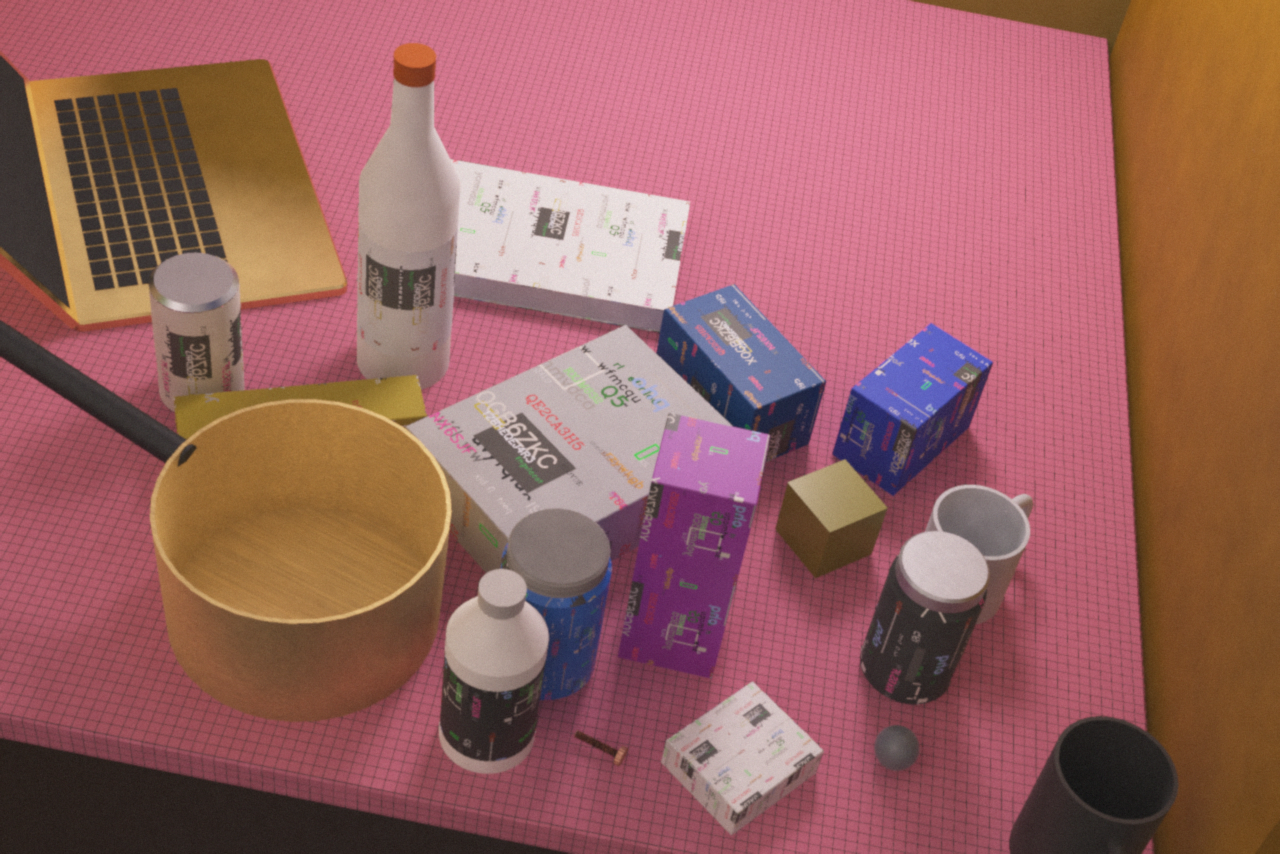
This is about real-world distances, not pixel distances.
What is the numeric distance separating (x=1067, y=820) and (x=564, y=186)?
0.750 meters

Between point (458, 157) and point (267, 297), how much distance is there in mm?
269

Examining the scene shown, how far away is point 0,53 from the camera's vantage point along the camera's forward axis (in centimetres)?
161.7

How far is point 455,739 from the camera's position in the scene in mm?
1198

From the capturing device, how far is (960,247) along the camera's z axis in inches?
65.75

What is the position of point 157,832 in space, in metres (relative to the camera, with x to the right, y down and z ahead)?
(-0.594, 0.499, 2.197)

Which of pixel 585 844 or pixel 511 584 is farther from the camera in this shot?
pixel 585 844

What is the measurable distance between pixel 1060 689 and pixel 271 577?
58.7 centimetres

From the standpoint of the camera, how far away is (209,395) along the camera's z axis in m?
1.370

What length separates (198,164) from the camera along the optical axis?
1597 mm

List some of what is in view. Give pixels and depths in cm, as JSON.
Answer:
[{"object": "can", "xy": [196, 326], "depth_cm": 132.8}, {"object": "laptop", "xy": [156, 188], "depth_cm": 156.8}]

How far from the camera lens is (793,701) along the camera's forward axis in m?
1.287

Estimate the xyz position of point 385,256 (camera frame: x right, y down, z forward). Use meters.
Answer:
(-0.192, -0.129, 1.351)

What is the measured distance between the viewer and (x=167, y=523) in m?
1.239

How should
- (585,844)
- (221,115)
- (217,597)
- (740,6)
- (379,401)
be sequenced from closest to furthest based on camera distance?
(585,844) → (217,597) → (379,401) → (221,115) → (740,6)

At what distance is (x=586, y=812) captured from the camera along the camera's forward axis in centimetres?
120.3

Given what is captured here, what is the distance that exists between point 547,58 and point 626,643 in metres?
0.742

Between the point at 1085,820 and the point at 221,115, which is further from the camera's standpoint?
the point at 221,115
